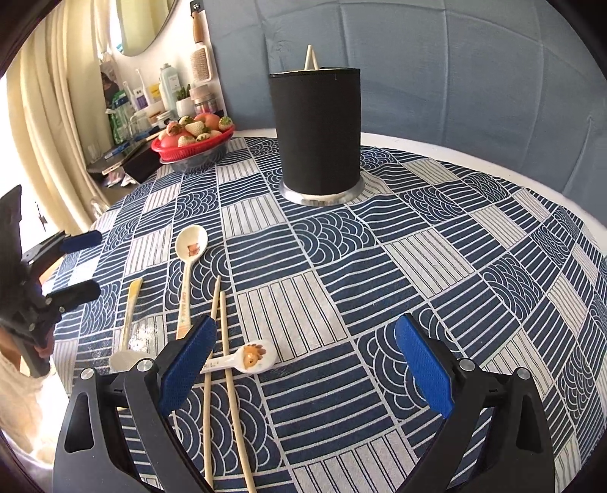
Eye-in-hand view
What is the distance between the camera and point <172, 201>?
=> 0.336 metres
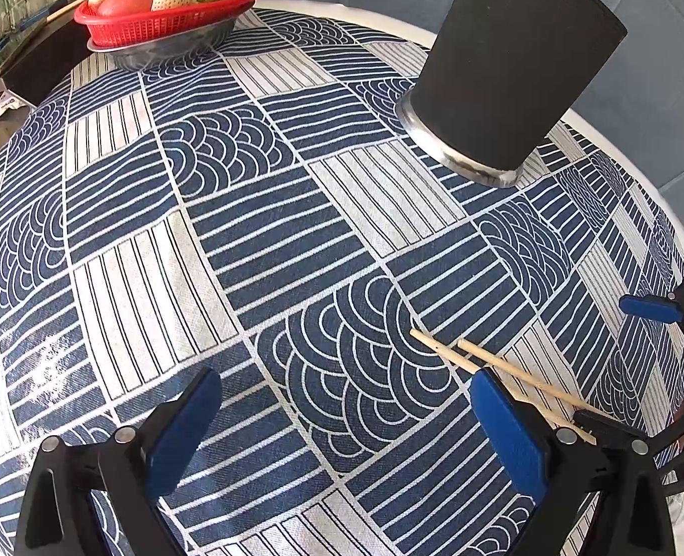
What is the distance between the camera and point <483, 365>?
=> 0.144 metres
